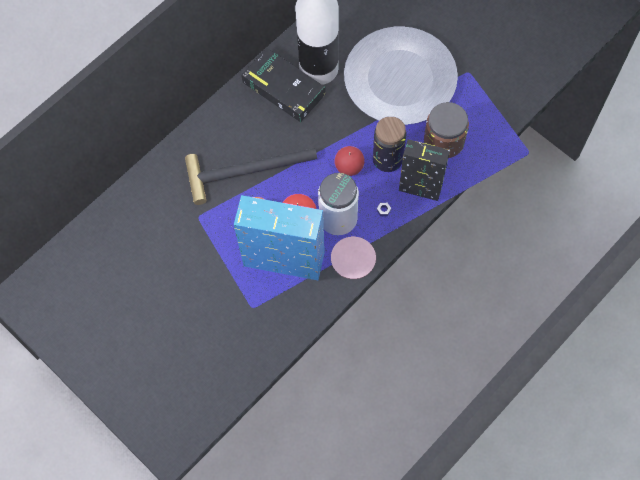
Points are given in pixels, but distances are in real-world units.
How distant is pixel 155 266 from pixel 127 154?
450 millimetres

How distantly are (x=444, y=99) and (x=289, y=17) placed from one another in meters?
0.594

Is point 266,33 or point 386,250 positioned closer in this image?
point 386,250

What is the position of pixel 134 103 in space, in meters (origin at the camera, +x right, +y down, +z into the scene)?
(-0.425, -0.313, 2.352)

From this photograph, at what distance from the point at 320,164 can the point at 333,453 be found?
0.923 meters

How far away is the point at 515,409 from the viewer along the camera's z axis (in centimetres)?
281.2

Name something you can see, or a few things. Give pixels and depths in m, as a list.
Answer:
- hammer (238, 170): 2.197 m

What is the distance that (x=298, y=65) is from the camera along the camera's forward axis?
7.618 feet

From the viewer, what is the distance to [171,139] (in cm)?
225.6

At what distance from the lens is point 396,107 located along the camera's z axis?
7.446 ft

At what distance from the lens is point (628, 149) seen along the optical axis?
3.106m

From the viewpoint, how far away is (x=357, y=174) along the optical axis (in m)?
2.215

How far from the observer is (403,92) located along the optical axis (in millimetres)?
2285

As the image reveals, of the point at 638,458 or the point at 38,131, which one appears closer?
the point at 38,131

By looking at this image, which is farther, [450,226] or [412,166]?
[450,226]

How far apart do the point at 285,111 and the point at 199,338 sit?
54.7 cm

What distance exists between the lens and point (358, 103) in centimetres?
226.2

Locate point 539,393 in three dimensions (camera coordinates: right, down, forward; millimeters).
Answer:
(604, 423, 2828)
